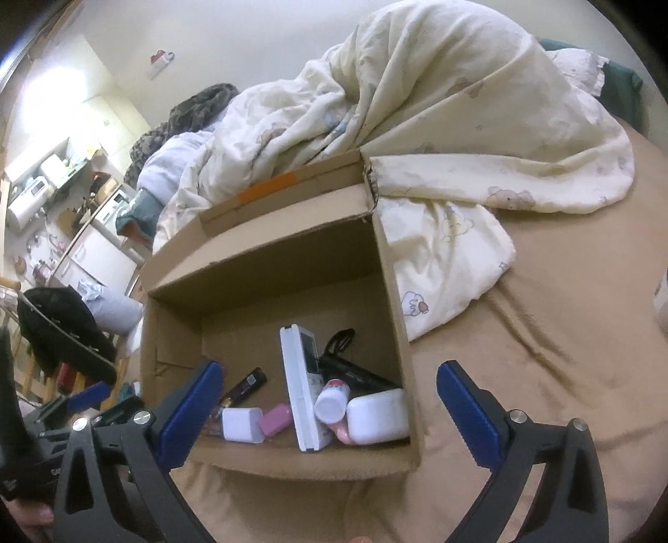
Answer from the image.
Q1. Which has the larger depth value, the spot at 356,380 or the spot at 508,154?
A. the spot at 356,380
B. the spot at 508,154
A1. B

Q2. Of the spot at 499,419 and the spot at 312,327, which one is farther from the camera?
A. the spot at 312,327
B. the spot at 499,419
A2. A

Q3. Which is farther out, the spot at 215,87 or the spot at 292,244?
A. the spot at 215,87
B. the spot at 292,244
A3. A

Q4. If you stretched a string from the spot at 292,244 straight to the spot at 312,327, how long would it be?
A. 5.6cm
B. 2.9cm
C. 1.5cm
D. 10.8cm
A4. D

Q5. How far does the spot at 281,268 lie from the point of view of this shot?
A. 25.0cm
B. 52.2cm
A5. A

